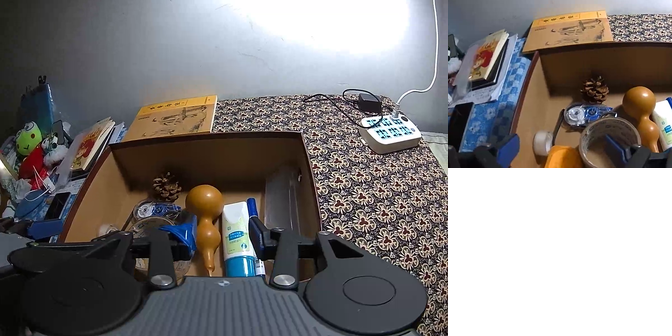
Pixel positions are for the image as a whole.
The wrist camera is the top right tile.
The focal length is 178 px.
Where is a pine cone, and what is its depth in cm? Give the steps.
Pixel: (594, 89)
Edges: (589, 79), (601, 103)
Size in the image = √((601 - 589)² + (103 - 79)²) = 27 px
True size ≈ 5.0 cm
Distance = focal length · true size / size in the image = 178 · 5.0 / 27 = 33.0 cm
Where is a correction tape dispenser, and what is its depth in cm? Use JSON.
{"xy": [584, 114], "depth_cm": 31.1}
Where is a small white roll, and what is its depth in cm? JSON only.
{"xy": [542, 142], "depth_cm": 26.4}
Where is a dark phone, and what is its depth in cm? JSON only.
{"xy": [459, 123], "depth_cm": 38.0}
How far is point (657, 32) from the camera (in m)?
0.447
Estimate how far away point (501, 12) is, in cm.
55.6
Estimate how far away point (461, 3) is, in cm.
50.9
